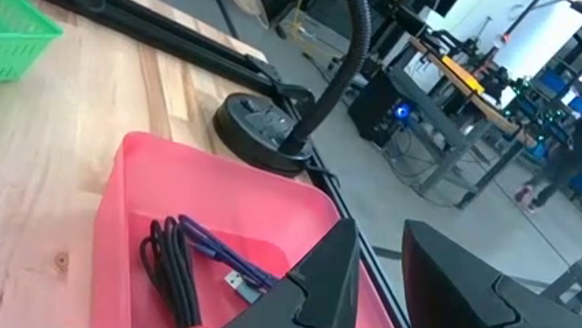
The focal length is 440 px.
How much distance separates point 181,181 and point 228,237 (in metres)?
0.071

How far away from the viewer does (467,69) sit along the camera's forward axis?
3.348 meters

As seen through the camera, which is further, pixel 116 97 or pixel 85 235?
pixel 116 97

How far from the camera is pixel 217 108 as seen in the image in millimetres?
554

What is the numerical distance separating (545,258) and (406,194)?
1.664 meters

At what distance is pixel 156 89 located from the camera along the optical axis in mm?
523

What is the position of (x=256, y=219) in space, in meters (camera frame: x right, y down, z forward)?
(-0.030, 0.050, 0.406)

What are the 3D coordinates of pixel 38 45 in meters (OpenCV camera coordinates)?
(-0.202, -0.096, 0.386)

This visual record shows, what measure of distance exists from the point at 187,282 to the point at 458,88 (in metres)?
3.261

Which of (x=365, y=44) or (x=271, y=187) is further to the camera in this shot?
(x=365, y=44)

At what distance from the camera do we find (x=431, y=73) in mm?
3527

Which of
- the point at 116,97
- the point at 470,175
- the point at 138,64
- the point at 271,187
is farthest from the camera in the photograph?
the point at 470,175

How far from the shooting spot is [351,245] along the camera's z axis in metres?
0.087

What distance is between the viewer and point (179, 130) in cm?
48.6

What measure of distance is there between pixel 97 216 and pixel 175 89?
0.254 m

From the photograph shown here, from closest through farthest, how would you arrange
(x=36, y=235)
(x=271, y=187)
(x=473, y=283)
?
(x=473, y=283) < (x=36, y=235) < (x=271, y=187)

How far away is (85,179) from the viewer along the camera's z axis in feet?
1.173

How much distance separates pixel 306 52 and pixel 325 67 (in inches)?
8.65

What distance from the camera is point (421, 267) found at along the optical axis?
8.5cm

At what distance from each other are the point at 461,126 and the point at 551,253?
1.718 meters

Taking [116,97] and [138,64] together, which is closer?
[116,97]

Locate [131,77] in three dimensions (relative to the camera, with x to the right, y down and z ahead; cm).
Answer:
(-17.3, -9.6, 51.3)

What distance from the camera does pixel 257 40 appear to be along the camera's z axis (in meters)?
3.539
